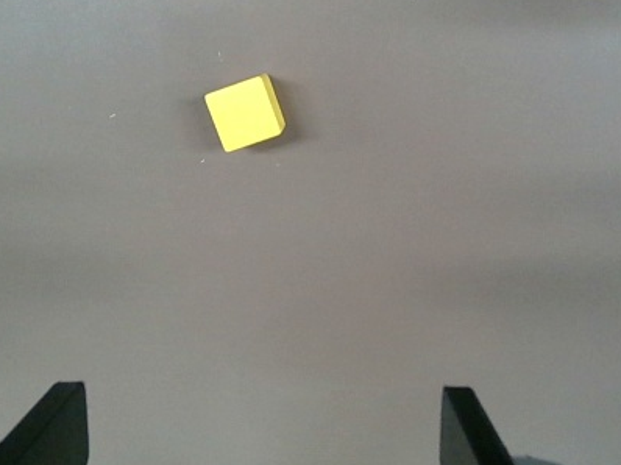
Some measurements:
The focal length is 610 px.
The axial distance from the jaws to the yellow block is 32.5 centimeters.
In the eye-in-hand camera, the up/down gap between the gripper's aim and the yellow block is 7.7 centimeters up.
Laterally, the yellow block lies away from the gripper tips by 3.8 centimeters left.
